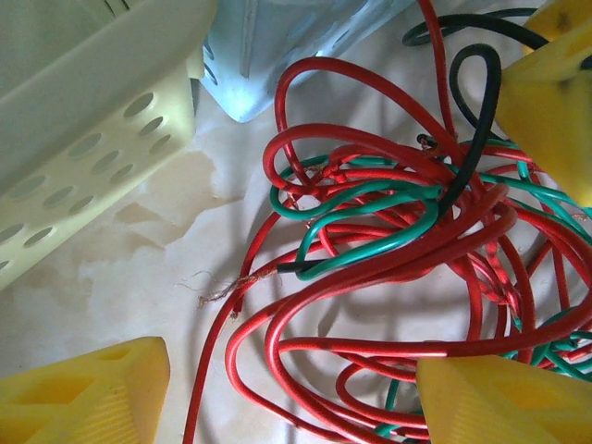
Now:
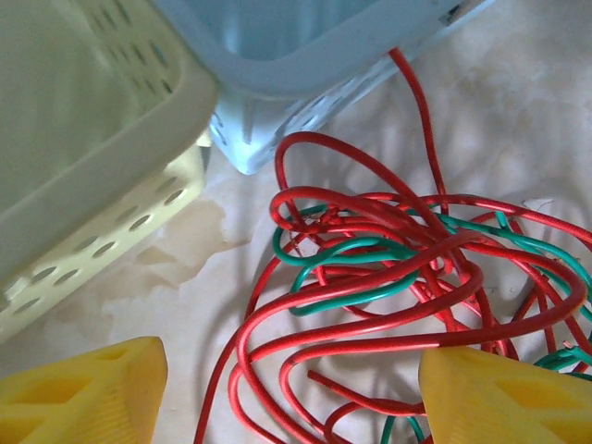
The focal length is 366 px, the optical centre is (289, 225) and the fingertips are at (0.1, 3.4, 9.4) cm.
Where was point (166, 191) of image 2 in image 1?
[152, 136]
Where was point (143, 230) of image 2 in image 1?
[125, 184]
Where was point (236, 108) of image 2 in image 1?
[232, 27]
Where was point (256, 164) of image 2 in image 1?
[251, 109]
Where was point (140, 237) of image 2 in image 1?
[121, 192]
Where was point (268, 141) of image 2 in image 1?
[265, 80]
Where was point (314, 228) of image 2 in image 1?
[316, 180]
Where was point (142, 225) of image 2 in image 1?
[125, 176]
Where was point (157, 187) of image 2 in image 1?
[141, 129]
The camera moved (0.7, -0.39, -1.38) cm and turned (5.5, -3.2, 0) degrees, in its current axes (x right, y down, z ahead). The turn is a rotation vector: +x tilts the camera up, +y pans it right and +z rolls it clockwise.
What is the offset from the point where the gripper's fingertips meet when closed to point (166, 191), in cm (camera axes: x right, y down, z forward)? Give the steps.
Match in image 1: (152, 136)
Lens distortion: small
Corrected for the turn = (152, 136) rotated by (-5.5, 3.2, 0) degrees = (177, 174)
Parallax in y = 174 - 191 = -17 px
Pixels from centre = 174 - 225 = -51 px
Depth = (focal length * move down - pixels from centre * move ahead) / parallax = (366 * (-0.39) - (-51) * (-1.38)) / (-17) = (-142.74 - 70.38) / (-17) = -213.12 / (-17) = 12.5 cm
Right of the camera = (x - centre x) * depth / focal length = (166 - 289) * 12.5 / 366 = -4.2 cm
Down from the camera = (y - centre y) * depth / focal length = (191 - 225) * 12.5 / 366 = -1.2 cm
Offset = (right, down, depth) - fingertips = (-4.2, -1.2, 12.5) - (0.1, 3.4, 9.4) = (-4.3, -4.6, 3.1) cm
If I closed now, would that point be between the fingertips? no
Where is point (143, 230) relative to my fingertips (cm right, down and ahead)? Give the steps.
Match in image 1: (125, 184)
Lens distortion: small, but the point shifts too little to triangulate reliably
Depth ~ 13.6 cm
Right of the camera = (x - centre x) * depth / focal length = (143 - 289) * 13.6 / 366 = -5.4 cm
Down from the camera = (y - centre y) * depth / focal length = (230 - 225) * 13.6 / 366 = 0.2 cm
Offset = (right, down, depth) - fingertips = (-5.4, 0.2, 13.6) - (0.1, 3.4, 9.4) = (-5.5, -3.2, 4.2) cm
If I closed now, would that point be between the fingertips? no
